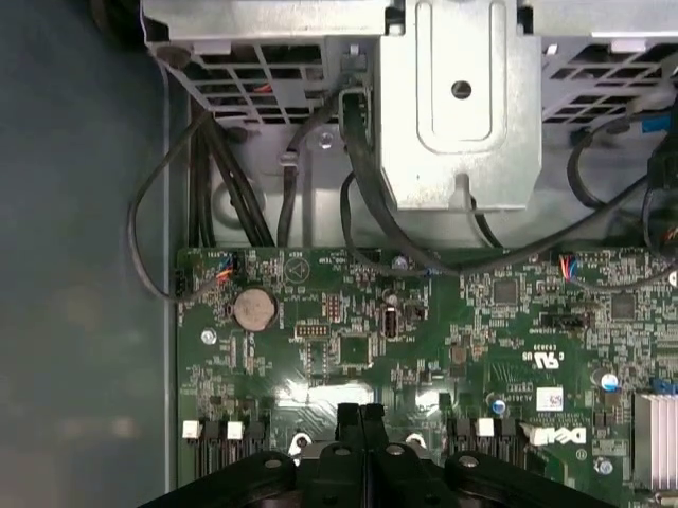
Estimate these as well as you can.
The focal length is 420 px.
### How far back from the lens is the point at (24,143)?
109 mm.

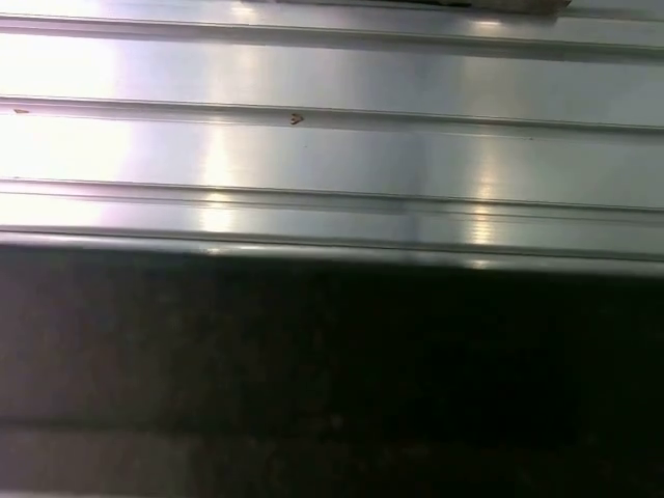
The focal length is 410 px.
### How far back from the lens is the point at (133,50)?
197 mm.

